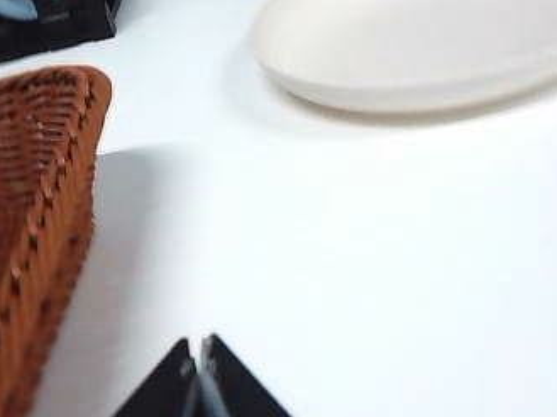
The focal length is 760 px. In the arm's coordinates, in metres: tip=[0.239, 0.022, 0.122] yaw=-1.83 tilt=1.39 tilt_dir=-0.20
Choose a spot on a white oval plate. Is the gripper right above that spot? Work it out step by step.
White oval plate: pixel (456, 14)
Going straight down, the gripper lands: below the image
Error right in the image ≈ 0.127 m
Error up in the image ≈ 0.341 m
Image right, in the arm's axes = (cos(yaw), sin(yaw)) = (cos(-1.83), sin(-1.83)) = (-0.256, -0.967)
Image up, in the arm's axes = (-sin(yaw), cos(yaw)) = (0.967, -0.256)
Move = error right * image right + error up * image up = 0.127 * (-0.256, -0.967) + 0.341 * (0.967, -0.256) = (0.297, -0.210) m
New position = tip + move = (0.239, 0.022) + (0.297, -0.210) = (0.536, -0.188) m
Length of the move = sqrt(0.297^2 + (-0.210)^2) = 0.364 m
Lined up (within 0.02 m)? 0.364 >= 0.02, so no
